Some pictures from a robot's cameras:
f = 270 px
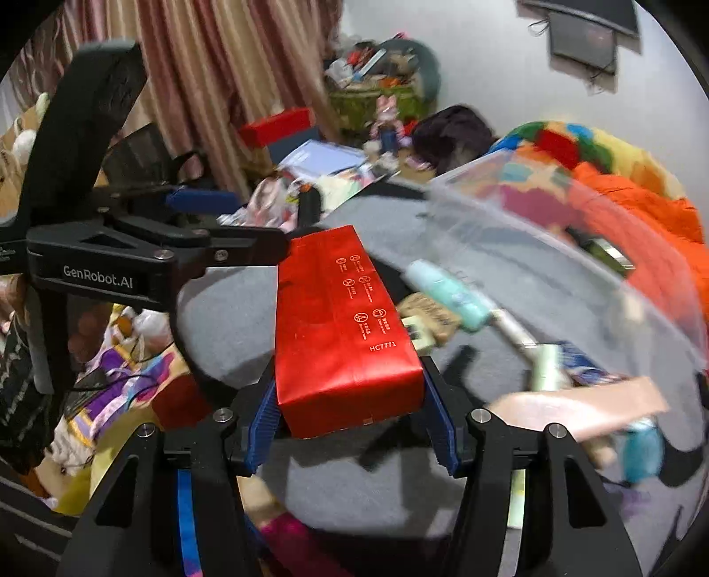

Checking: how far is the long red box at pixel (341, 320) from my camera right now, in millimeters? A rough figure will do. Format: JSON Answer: {"answer_mm": 116}
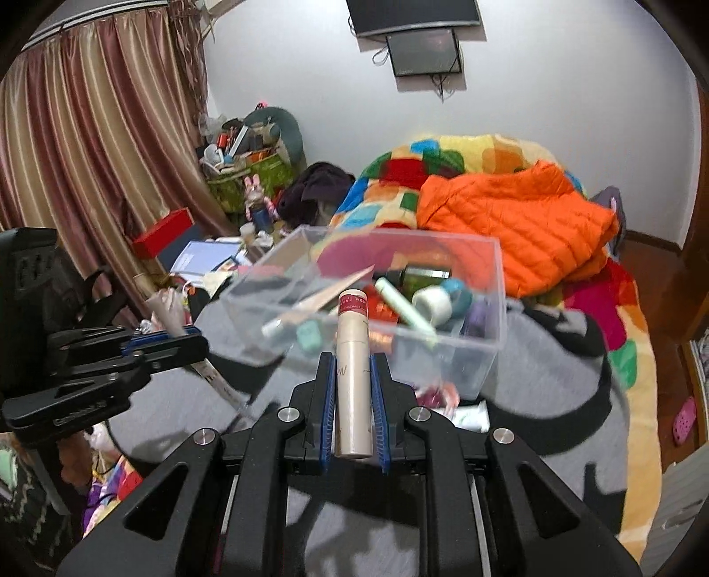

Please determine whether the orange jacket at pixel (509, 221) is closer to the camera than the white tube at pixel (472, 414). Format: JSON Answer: {"answer": false}
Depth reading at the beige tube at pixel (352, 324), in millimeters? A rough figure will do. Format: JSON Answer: {"answer_mm": 127}
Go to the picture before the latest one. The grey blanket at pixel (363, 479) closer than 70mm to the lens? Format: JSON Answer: {"answer": false}
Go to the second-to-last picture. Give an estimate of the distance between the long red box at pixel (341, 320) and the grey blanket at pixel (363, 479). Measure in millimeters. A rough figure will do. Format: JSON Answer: {"answer_mm": 83}
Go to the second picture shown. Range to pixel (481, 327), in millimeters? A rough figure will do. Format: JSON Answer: {"answer_mm": 240}
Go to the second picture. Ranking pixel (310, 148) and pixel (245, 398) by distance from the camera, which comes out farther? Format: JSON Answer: {"answer": "pixel (310, 148)"}
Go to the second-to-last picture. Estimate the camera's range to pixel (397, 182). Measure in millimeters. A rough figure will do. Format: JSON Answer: {"answer_mm": 337}
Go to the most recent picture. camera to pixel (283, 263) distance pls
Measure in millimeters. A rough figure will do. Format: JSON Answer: {"answer_mm": 338}
